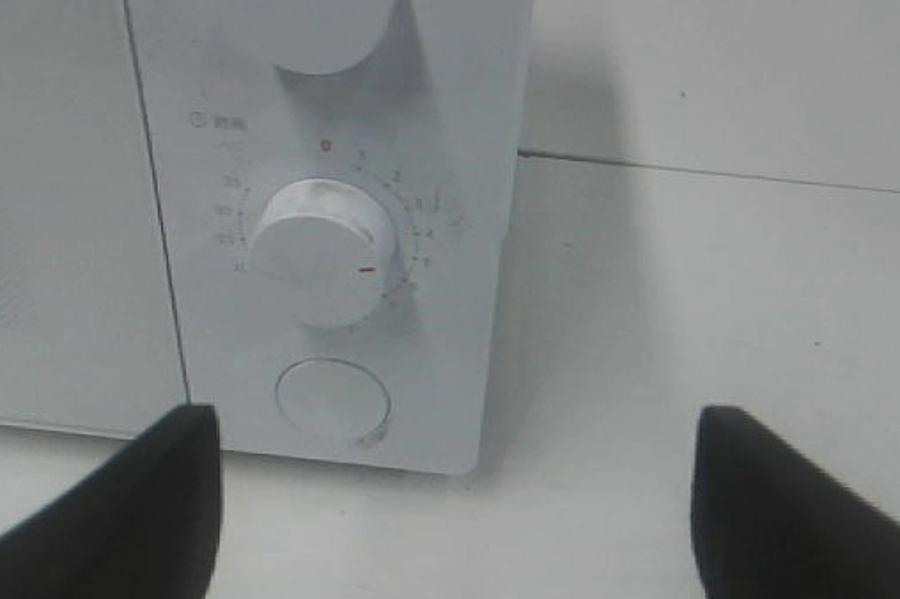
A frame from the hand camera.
The physical width of the round button comes out to 0.036 metres.
